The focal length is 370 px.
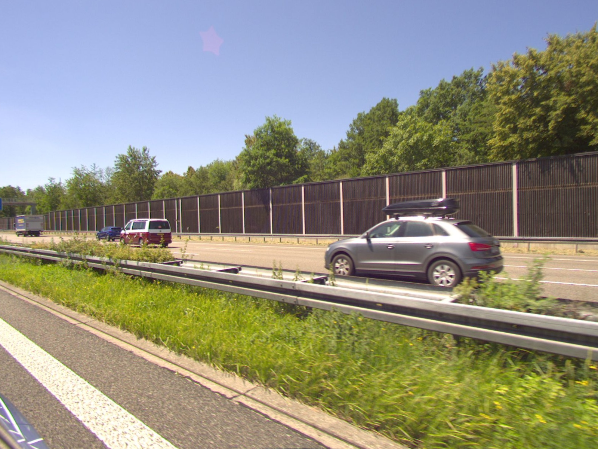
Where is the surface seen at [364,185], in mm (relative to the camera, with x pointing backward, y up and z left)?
(-27591, 2825, -4840)

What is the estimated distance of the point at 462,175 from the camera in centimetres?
2290

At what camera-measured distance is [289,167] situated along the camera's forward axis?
37.2 meters

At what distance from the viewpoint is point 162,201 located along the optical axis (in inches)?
1883

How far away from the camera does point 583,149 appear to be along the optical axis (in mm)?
21004

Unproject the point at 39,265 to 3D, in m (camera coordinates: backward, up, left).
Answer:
(-13.61, -1.46, 9.45)

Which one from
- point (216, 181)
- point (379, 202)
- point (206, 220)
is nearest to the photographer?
point (379, 202)

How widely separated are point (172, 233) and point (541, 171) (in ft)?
70.0

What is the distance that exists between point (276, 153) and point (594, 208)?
79.9 ft

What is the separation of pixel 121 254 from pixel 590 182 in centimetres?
2157

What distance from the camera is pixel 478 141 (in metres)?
44.0

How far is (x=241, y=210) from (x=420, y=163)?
18.3m

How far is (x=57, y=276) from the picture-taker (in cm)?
1048

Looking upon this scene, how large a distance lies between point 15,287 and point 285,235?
24.2 m

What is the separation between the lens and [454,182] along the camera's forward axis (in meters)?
23.2

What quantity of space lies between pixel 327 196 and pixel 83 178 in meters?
61.7

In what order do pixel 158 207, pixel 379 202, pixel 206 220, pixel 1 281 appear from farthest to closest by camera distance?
pixel 158 207 > pixel 206 220 > pixel 379 202 > pixel 1 281

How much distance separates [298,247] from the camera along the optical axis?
26.3m

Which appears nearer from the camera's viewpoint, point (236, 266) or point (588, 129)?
point (236, 266)

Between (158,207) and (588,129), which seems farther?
(158,207)

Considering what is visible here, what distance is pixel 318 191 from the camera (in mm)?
30465

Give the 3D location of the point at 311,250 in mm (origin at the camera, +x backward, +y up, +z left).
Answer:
(-23224, -1578, -762)

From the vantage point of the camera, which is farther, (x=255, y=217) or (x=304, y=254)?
(x=255, y=217)
